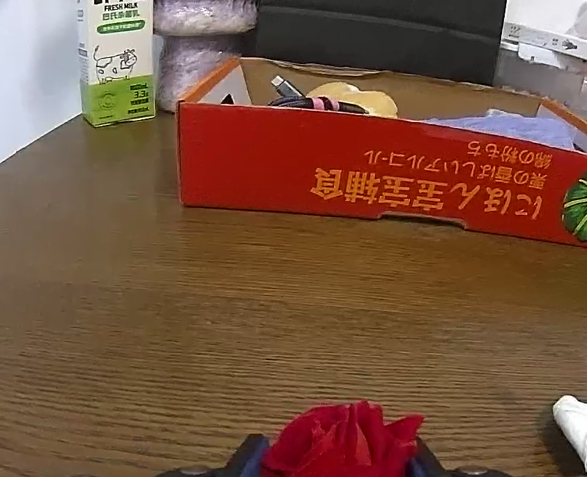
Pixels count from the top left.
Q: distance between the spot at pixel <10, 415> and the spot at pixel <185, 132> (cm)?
19.9 cm
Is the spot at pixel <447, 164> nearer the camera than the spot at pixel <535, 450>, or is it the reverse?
the spot at pixel <535, 450>
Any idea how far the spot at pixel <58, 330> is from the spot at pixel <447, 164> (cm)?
24.3 cm
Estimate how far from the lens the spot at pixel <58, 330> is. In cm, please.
22.3 cm
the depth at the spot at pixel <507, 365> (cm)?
21.7 cm
